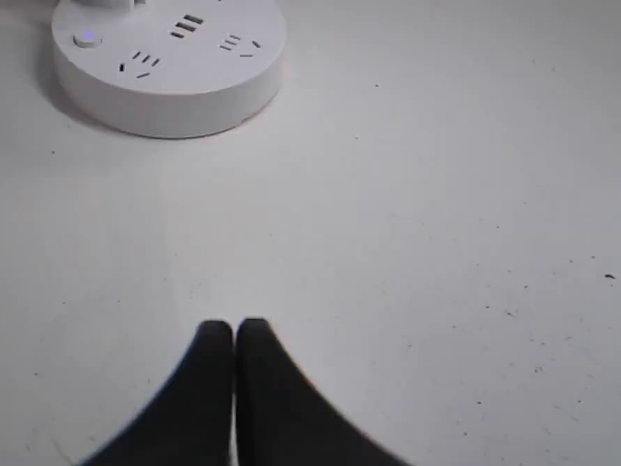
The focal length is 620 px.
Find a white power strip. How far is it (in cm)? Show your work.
Pixel: (167, 63)
Edge pixels: (56, 68), (281, 68)
Size in pixels = 281 - 56 = 225 px
Real size: about 13.5 cm
Distance from the camera = focal length * real size / size in pixels = 620 * 13.5 / 225 = 37.2 cm
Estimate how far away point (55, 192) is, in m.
0.336
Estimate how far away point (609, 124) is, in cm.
40.4
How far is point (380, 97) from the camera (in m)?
0.408
